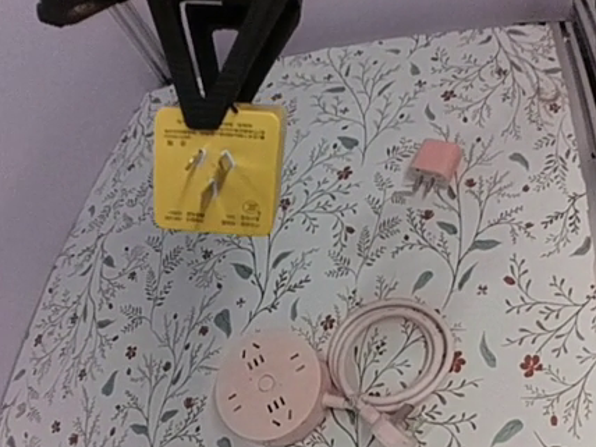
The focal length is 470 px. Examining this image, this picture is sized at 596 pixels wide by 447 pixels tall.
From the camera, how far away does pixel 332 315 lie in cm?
43.1

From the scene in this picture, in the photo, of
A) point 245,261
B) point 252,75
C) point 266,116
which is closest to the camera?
point 266,116

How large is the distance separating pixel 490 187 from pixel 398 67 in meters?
0.247

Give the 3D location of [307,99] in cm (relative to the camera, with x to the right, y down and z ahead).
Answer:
(1.1, -17.0, 64.0)

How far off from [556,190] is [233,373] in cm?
34.9

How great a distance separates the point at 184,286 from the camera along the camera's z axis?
52.7cm

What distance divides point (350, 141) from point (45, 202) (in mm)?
460

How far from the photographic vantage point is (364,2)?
69.3 centimetres

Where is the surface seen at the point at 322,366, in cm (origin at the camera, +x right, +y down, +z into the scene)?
(1.9, 12.0, 38.4)

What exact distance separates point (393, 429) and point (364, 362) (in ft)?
0.274

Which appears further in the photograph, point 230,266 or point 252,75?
point 230,266

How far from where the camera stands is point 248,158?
217 mm

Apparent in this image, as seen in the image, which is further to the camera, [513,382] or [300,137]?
[300,137]

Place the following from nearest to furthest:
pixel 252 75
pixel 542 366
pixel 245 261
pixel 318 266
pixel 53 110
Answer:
pixel 252 75 < pixel 542 366 < pixel 318 266 < pixel 245 261 < pixel 53 110

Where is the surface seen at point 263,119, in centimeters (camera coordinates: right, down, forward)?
(-1.6, -4.7, 21.1)

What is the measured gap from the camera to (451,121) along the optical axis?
51.4 cm

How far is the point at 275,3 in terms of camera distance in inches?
7.37

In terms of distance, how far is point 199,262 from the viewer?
0.539 m

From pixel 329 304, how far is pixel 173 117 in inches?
10.80

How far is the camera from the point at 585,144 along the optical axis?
1.410ft

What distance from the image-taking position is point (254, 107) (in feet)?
0.702

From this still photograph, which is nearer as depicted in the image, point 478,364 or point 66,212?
point 478,364

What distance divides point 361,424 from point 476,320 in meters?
0.130
